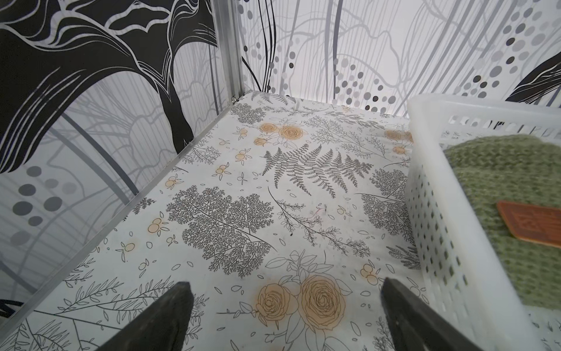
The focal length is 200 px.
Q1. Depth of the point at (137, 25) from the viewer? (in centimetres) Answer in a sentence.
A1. The estimated depth of the point at (137, 25) from the camera is 25.3 cm.

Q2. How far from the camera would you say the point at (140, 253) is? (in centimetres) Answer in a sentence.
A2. The distance between the camera and the point at (140, 253) comes out to 19.3 cm.

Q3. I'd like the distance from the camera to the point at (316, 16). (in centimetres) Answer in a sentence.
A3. In this image, the depth of the point at (316, 16) is roughly 36.3 cm.

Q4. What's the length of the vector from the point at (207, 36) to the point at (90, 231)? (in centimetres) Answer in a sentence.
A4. The distance of the point at (207, 36) from the point at (90, 231) is about 34.9 cm.

